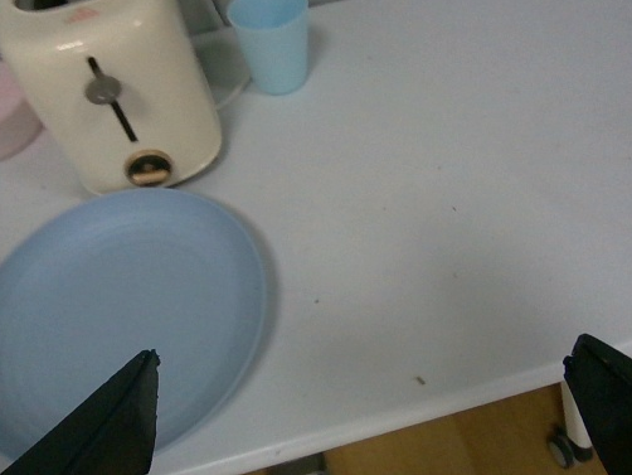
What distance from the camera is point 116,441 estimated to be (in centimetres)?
8.3

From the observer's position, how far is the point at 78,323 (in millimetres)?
381

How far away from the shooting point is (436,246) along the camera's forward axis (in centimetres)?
40.3

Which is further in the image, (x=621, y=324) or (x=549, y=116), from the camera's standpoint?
(x=549, y=116)

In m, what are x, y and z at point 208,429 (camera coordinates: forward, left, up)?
(0.332, 0.072, -0.128)

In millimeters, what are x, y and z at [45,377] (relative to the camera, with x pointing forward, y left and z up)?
(358, 198, -102)

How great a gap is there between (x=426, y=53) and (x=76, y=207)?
0.39 metres

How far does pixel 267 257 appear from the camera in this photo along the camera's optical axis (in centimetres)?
40.8

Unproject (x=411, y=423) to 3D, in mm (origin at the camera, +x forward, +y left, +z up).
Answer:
(335, -63, -125)

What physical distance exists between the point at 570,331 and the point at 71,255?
0.39m

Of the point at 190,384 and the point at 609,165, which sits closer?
the point at 190,384

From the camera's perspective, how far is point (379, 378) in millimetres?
344

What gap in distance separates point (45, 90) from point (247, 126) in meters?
0.20

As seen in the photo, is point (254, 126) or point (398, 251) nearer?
point (398, 251)

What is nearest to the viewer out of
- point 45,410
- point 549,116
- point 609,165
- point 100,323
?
point 45,410

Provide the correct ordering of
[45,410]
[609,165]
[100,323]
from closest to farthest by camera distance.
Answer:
[45,410] < [100,323] < [609,165]

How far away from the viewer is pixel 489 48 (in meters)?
0.54

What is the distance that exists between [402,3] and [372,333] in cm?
43.0

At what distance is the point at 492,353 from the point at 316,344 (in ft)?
0.40

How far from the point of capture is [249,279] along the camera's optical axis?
37.6 cm

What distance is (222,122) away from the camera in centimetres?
50.6

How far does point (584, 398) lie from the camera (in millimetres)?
94

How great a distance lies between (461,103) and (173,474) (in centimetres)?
41.0
